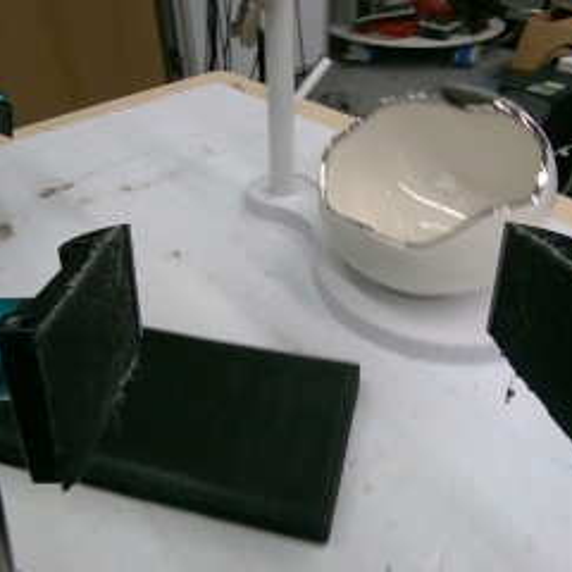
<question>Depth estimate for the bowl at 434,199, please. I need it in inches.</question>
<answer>13.7</answer>
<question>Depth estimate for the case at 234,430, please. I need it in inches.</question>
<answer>9.7</answer>
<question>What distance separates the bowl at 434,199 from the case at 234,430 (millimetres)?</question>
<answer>207</answer>
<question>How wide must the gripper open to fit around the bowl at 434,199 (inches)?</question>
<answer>5.0</answer>
